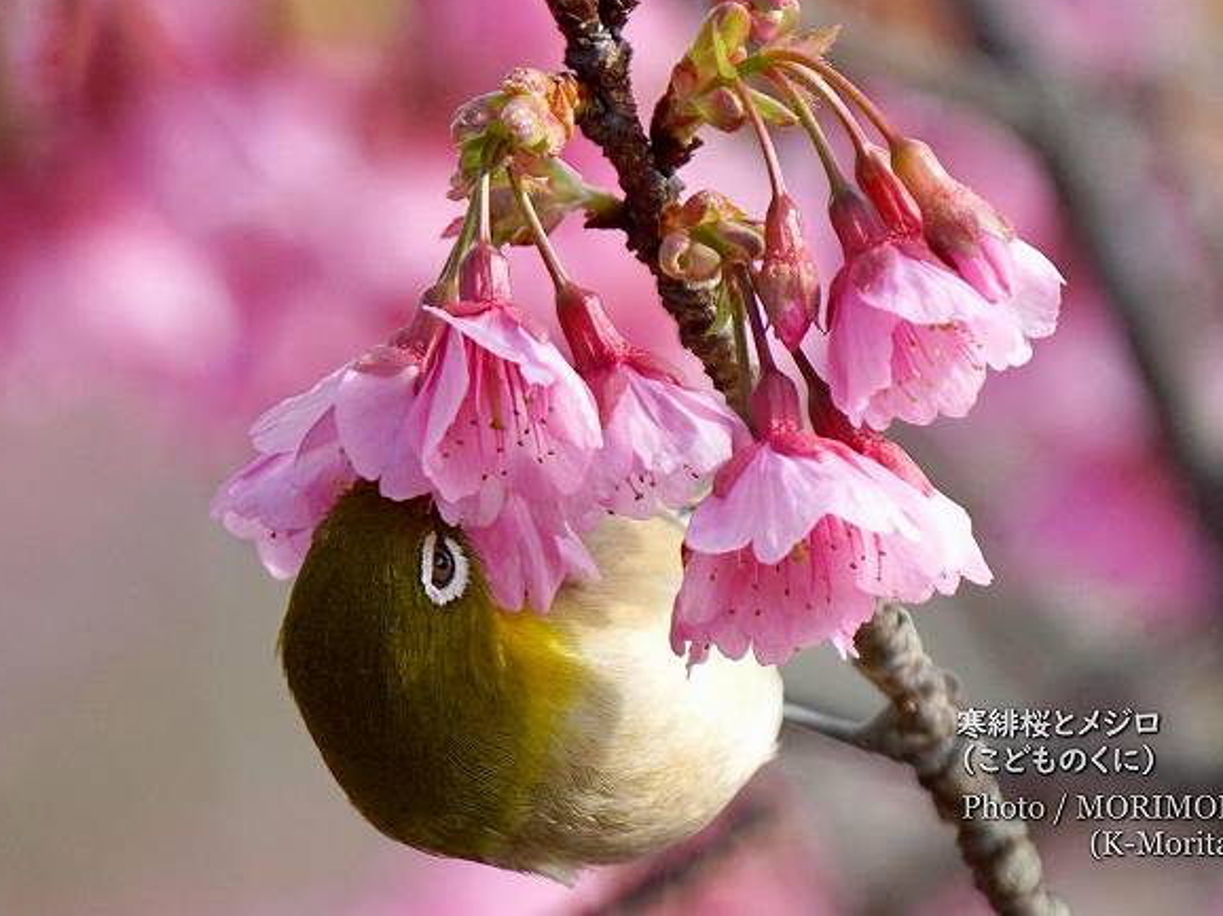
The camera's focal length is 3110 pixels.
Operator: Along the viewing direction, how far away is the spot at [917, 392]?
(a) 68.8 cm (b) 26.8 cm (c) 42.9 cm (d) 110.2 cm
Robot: b
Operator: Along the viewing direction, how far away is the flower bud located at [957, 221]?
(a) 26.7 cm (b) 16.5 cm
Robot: a
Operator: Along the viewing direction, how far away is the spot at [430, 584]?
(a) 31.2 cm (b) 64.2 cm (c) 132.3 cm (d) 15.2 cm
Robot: a
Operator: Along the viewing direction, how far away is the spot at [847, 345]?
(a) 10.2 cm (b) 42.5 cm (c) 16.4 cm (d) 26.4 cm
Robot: d
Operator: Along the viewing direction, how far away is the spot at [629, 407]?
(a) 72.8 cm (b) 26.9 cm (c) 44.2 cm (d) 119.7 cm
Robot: b
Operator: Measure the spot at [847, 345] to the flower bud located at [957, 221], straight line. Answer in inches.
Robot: 0.6 in
